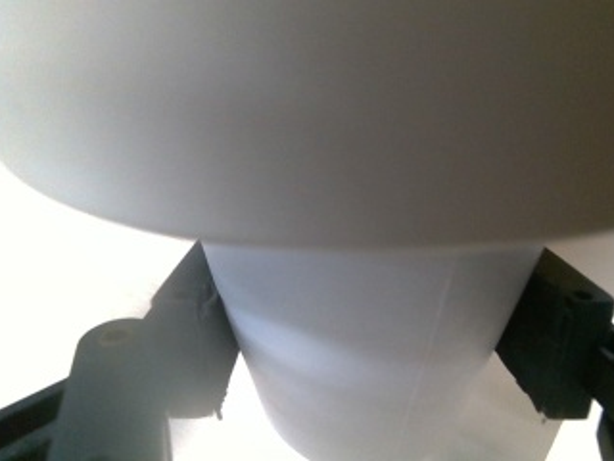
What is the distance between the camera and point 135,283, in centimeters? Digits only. 29.9
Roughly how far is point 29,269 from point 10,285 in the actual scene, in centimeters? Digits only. 1.8
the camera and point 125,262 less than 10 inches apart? no
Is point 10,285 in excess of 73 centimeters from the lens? no
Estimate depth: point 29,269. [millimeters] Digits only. 318
